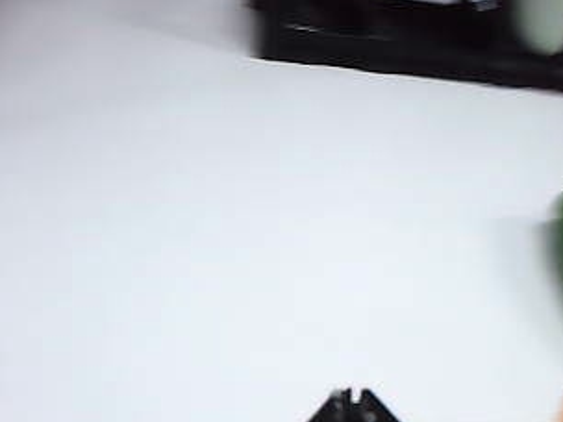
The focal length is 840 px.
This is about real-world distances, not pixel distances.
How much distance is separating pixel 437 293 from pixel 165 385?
0.429 ft

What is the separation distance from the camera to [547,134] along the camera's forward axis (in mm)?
529

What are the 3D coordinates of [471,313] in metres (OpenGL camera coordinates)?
(0.080, -0.044, -0.349)

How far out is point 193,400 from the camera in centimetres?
28.2

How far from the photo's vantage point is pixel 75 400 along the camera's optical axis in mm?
275

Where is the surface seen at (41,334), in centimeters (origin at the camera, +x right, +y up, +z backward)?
(-8.3, -4.3, -29.9)

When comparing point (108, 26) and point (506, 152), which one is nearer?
point (506, 152)

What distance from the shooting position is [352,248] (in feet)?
1.242

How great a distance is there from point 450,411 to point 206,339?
0.304 feet

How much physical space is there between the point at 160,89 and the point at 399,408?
26.8 cm

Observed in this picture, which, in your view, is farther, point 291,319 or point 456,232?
point 456,232

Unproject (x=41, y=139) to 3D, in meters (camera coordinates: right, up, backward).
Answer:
(-0.115, 0.034, -0.419)

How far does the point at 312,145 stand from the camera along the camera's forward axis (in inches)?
18.22

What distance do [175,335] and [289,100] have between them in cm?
23.5

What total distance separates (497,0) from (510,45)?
0.103 ft

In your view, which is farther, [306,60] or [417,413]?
[306,60]

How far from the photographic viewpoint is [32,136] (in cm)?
42.2

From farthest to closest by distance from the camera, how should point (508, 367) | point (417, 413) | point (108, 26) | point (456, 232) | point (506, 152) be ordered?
point (108, 26) → point (506, 152) → point (456, 232) → point (508, 367) → point (417, 413)

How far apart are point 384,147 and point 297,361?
7.85 inches

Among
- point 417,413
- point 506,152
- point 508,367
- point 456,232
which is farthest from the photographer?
point 506,152

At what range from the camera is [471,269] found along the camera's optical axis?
0.378 m

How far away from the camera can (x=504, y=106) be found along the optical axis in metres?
0.559

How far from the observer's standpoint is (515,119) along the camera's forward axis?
1.780 feet
